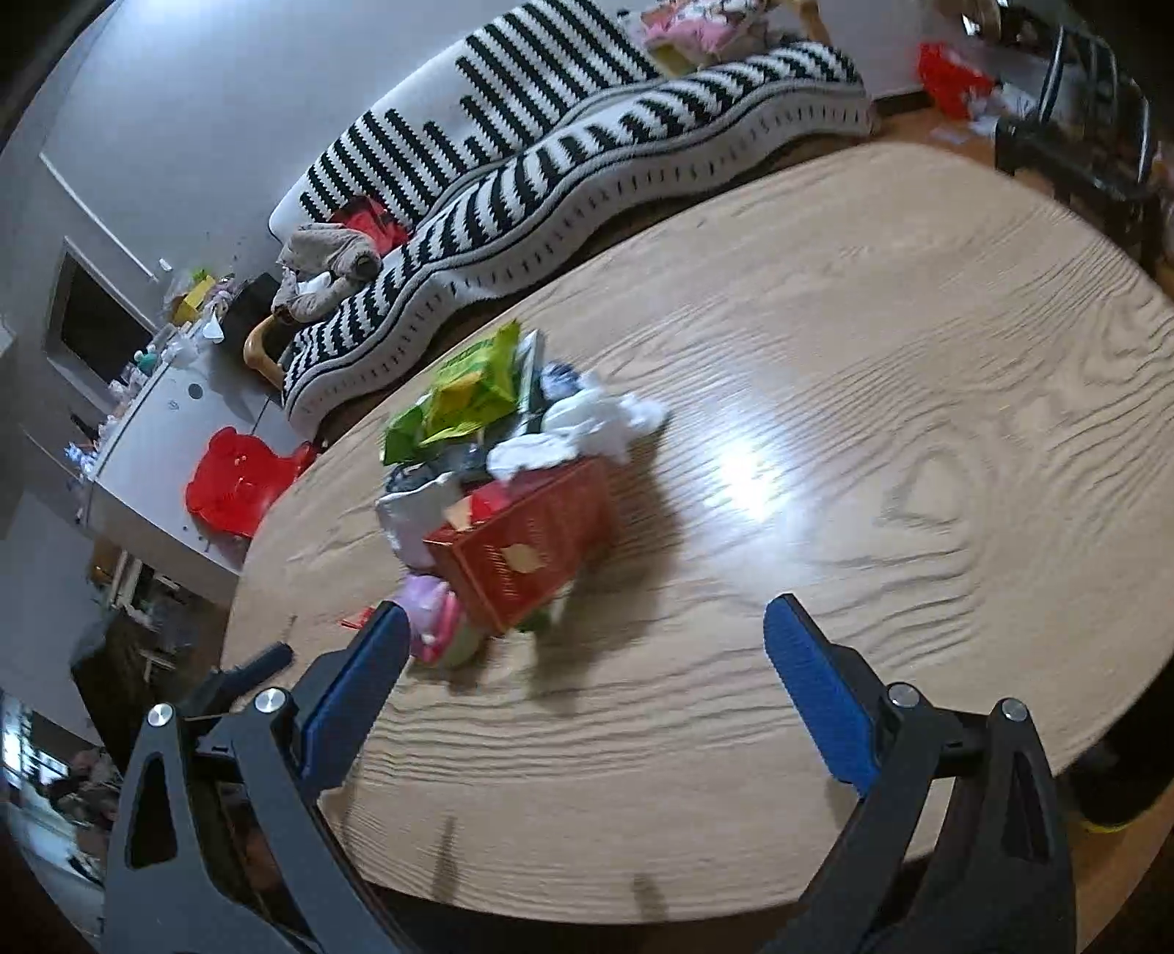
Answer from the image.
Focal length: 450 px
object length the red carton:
90 mm
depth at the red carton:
200 mm
